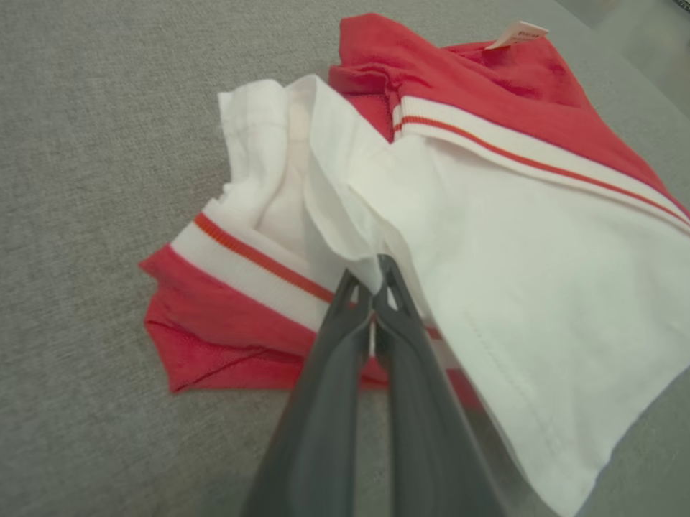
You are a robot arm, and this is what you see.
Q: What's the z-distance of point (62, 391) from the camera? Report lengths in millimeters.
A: 101 millimeters
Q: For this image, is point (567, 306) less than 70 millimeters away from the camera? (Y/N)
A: N
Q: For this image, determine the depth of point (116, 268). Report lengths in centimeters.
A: 11.9 centimeters
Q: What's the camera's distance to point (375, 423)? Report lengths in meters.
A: 0.123 meters
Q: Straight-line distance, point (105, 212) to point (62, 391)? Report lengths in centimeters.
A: 6.0 centimeters
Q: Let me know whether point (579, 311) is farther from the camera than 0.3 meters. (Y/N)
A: N
